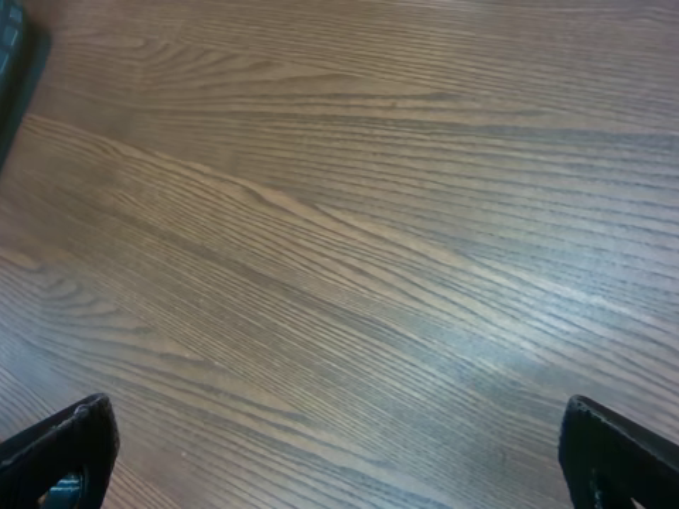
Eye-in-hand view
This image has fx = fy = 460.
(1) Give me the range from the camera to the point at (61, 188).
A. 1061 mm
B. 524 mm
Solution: B.
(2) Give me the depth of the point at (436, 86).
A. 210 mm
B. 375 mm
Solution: B.
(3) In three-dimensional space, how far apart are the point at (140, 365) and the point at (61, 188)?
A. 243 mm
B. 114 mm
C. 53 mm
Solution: A.
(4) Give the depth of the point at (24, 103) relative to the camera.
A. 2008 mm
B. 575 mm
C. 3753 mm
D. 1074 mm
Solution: B.
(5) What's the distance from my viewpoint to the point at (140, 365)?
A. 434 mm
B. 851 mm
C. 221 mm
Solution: A.
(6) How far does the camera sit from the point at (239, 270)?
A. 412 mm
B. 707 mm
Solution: A.
